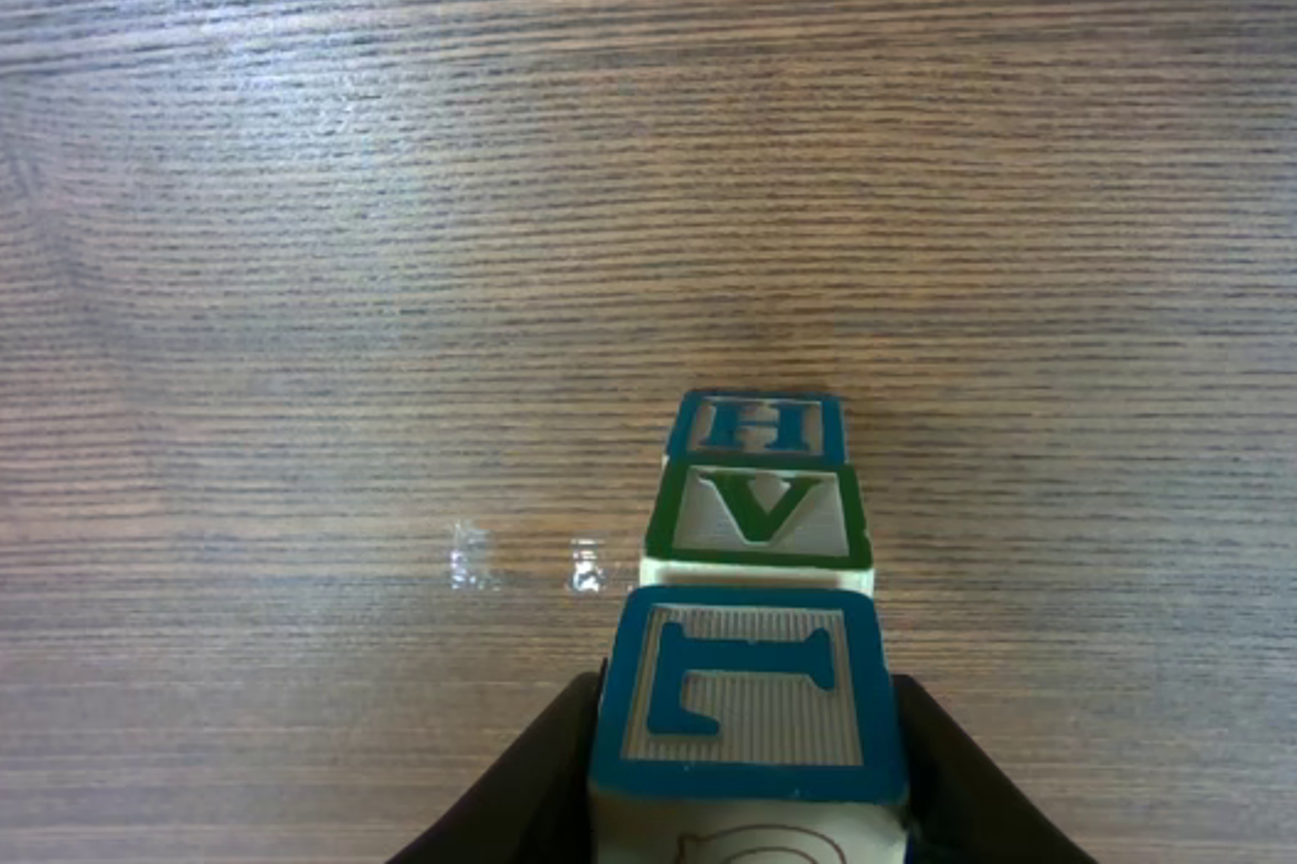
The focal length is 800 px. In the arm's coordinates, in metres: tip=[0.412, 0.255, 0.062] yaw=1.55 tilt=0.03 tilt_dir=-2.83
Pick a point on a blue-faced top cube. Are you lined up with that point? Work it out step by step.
Blue-faced top cube: pixel (742, 680)
Spot straight below the gripper: (753, 455)
Error right in the picture: about 0.000 m
Error up in the picture: about 0.012 m (measured in the arm's xy plane; from this camera angle, the point appears below the landing spot)
Picture right, in the arm's axes = (cos(yaw), sin(yaw)) = (cos(1.55), sin(1.55)) = (0.021, 1.000)
Picture up, in the arm's axes = (-sin(yaw), cos(yaw)) = (-1.000, 0.021)
Move = error right * picture right + error up * picture up = 0.000 * (0.021, 1.000) + 0.012 * (-1.000, 0.021) = (-0.012, 0.000) m
New position = tip + move = (0.412, 0.255) + (-0.012, 0.000) = (0.400, 0.255) m
Length of the move = sqrt((-0.012)^2 + 0.000^2) = 0.012 m
Lined up (within 0.02 m)? 0.012 < 0.02, so yes
